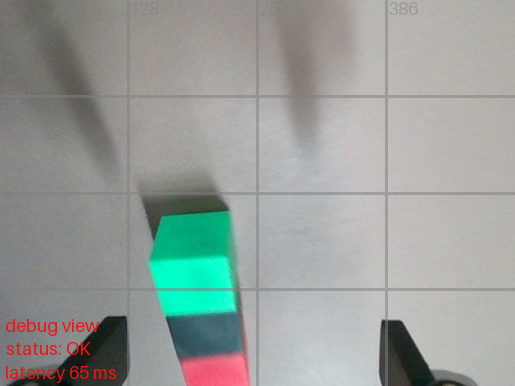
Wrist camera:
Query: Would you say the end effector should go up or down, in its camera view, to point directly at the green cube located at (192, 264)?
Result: up
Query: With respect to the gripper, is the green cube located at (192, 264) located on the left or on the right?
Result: left
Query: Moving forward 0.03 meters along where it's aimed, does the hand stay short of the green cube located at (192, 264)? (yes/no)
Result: no
